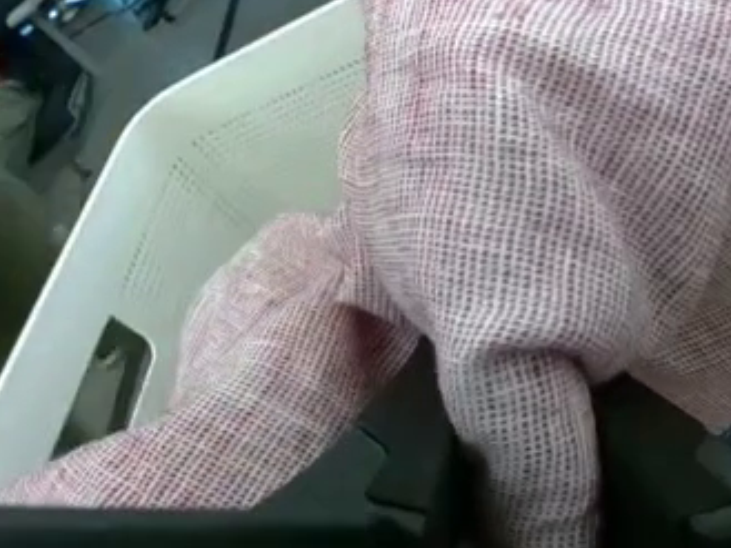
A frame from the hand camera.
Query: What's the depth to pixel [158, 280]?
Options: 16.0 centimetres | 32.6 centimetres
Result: 32.6 centimetres
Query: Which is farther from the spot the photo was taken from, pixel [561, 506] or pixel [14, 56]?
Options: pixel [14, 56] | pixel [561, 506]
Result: pixel [14, 56]
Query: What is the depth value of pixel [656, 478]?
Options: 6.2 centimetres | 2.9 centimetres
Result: 6.2 centimetres
